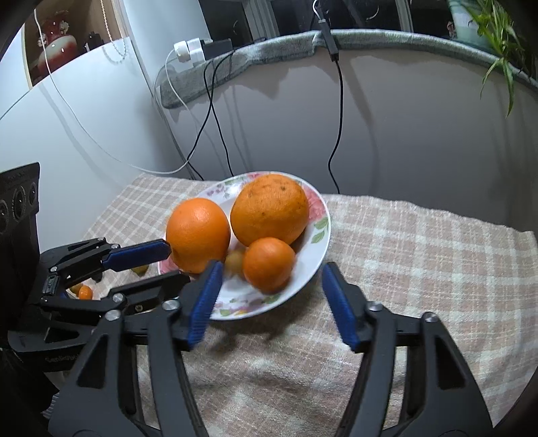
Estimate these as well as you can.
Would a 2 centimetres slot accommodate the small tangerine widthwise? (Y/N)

N.

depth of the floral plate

I'd estimate 17.1 centimetres.

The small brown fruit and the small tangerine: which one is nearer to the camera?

It looks like the small tangerine is nearer.

